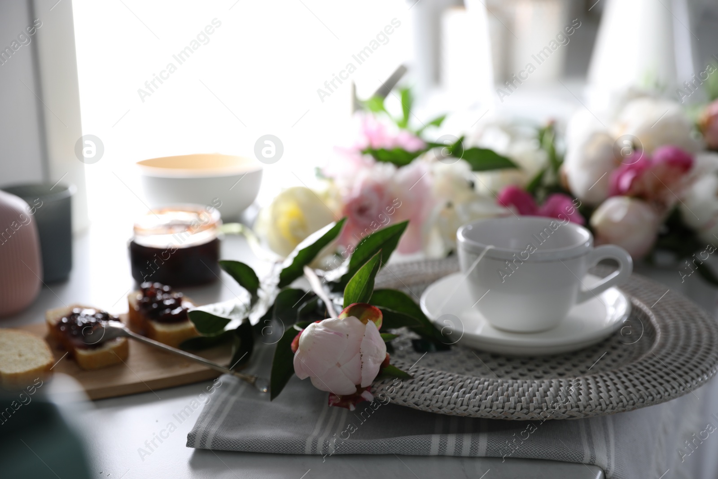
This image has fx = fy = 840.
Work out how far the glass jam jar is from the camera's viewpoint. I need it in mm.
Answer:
724
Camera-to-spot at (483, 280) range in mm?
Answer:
591
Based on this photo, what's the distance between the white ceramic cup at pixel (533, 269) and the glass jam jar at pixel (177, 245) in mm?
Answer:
315
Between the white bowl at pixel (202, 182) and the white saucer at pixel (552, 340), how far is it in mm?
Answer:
404
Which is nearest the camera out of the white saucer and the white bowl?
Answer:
white saucer
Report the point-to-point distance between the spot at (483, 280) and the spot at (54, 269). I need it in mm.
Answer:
387
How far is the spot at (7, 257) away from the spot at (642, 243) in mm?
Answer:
545
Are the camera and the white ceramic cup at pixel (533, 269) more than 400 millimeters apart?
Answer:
yep
